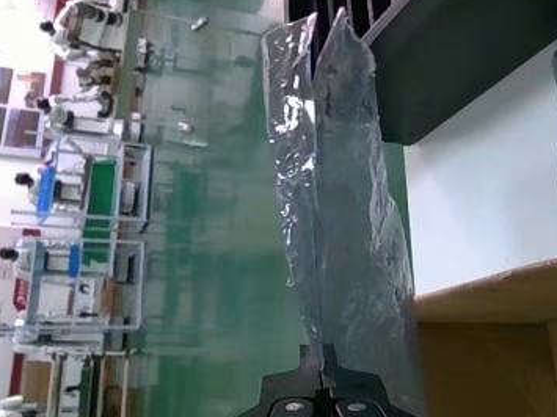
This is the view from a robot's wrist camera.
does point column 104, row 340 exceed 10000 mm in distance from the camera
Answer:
No.
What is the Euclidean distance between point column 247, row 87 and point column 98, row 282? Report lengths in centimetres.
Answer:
My estimate is 333.6 cm.
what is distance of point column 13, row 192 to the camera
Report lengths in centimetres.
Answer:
Roughly 682.7 cm from the viewpoint.
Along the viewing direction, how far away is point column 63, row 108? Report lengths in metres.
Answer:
The depth is 6.568 m.
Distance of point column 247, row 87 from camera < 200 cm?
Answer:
No.
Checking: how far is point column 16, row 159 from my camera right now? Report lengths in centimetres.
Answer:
The camera is 688.6 cm from point column 16, row 159.
